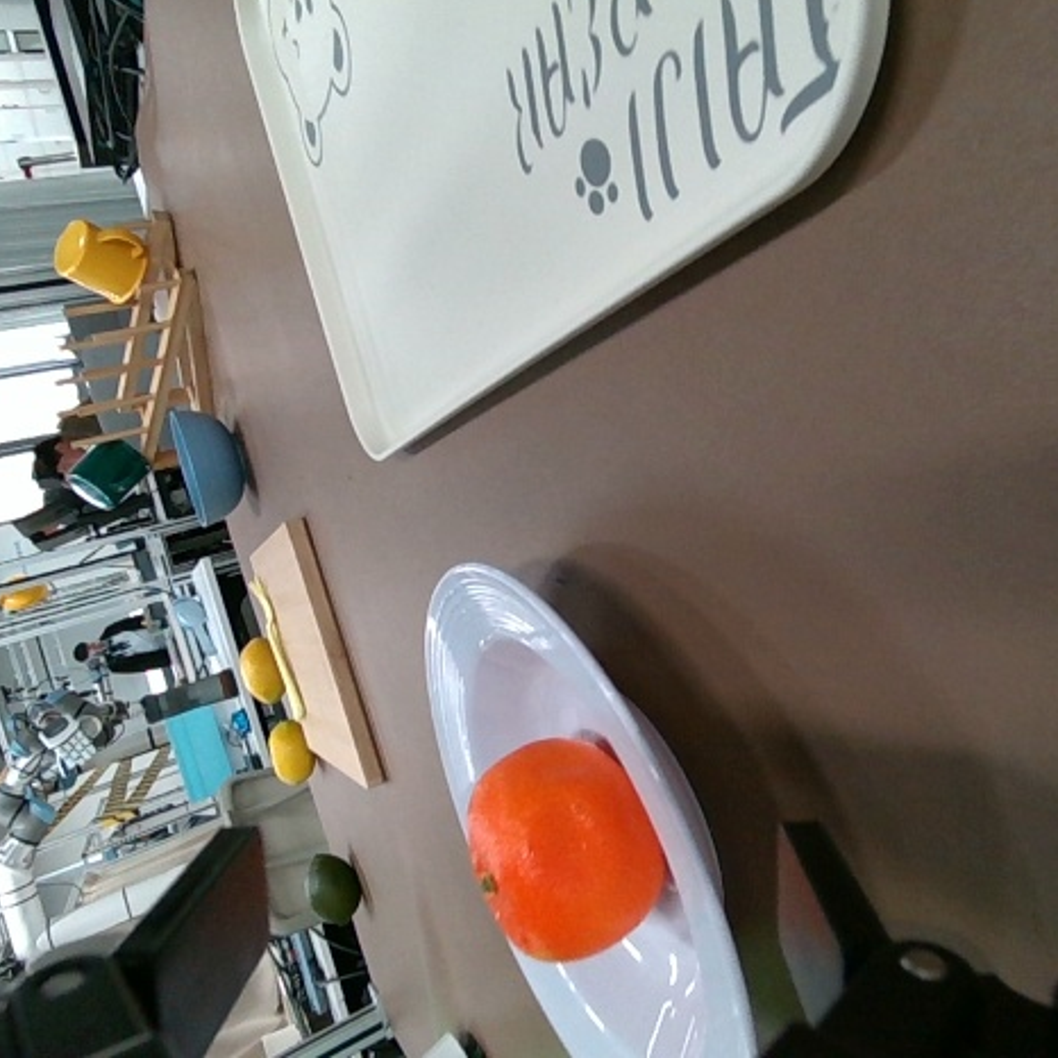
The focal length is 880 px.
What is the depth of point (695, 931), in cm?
23.6
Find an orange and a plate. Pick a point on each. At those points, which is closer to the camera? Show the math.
Orange: at (568, 863), depth ≈ 28.4 cm
Plate: at (514, 682), depth ≈ 35.3 cm
Comparison: 28.4 < 35.3
Answer: orange
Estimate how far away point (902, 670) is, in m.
0.191
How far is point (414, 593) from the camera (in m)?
0.514
